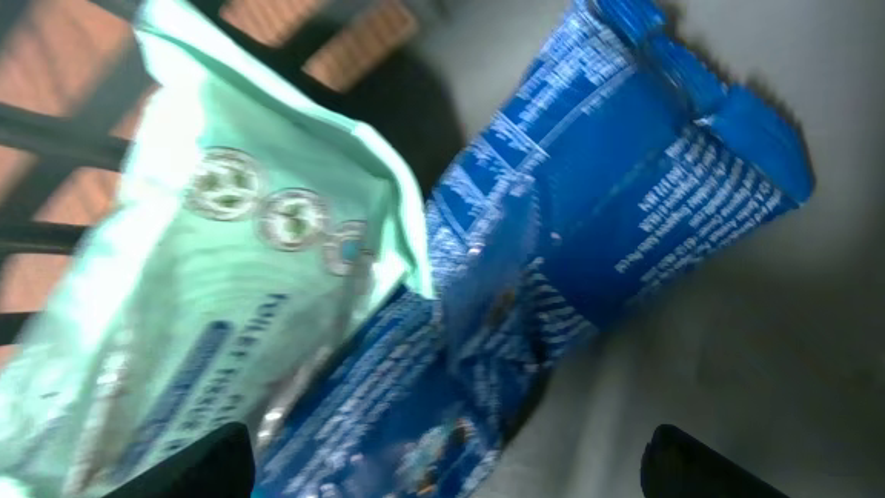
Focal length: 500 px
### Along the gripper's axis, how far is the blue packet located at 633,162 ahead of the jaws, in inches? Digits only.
0.9

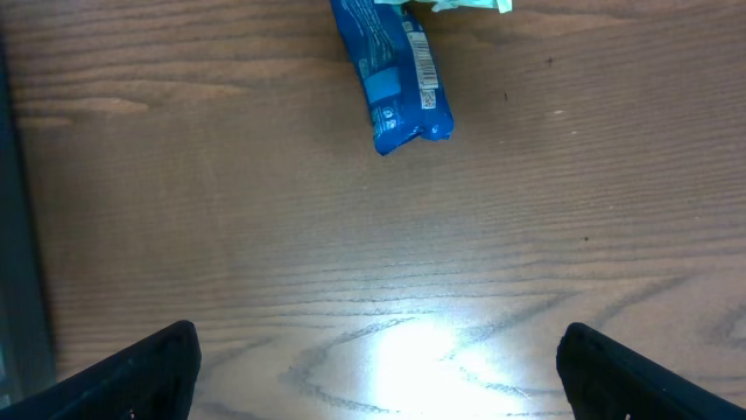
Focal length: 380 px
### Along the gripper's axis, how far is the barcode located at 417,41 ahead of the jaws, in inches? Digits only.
7.2

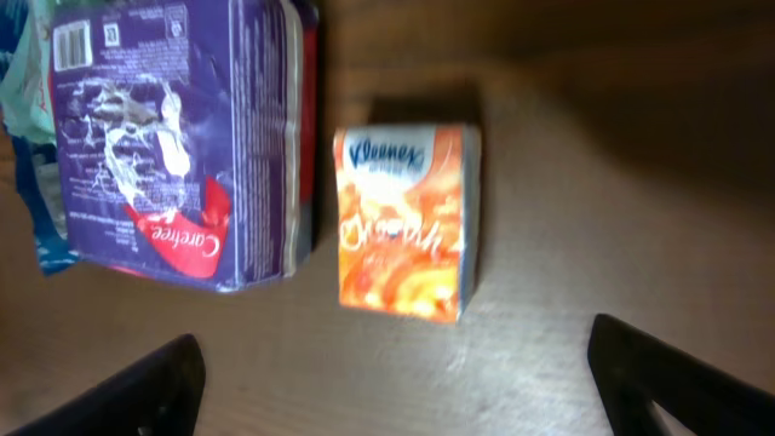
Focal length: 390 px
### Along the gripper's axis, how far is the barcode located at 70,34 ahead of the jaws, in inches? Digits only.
4.5

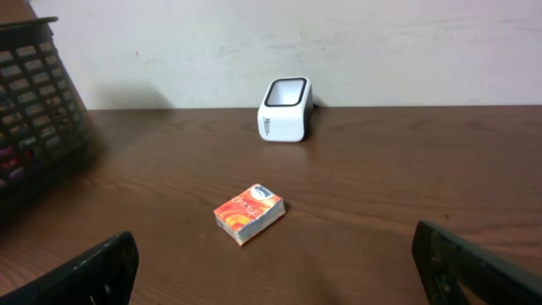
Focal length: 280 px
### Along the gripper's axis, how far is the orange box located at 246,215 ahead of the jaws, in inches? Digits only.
7.5

